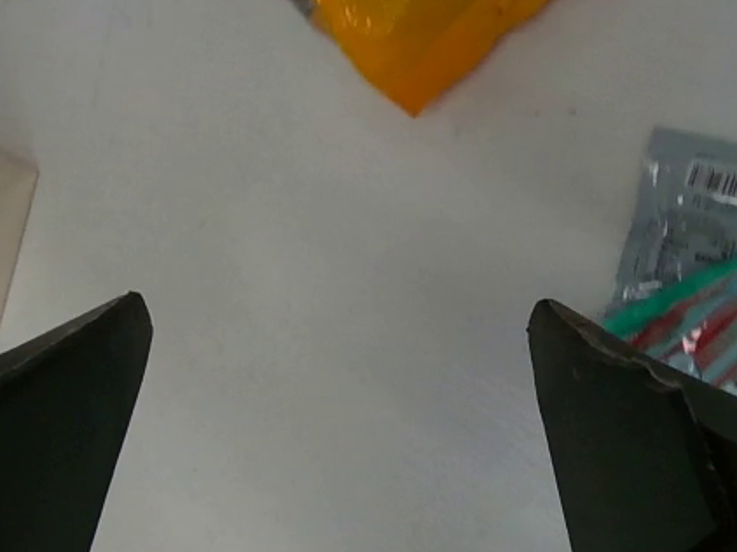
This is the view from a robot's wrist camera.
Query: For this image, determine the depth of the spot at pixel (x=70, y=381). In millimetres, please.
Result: About 112 mm
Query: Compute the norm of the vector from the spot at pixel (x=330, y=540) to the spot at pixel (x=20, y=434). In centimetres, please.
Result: About 28.1 cm
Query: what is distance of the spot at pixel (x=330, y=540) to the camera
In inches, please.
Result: About 13.9 in
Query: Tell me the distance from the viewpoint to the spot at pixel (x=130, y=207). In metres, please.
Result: About 0.408 m
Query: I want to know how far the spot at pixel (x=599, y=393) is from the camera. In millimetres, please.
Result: About 108 mm
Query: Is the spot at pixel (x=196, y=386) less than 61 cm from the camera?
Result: Yes
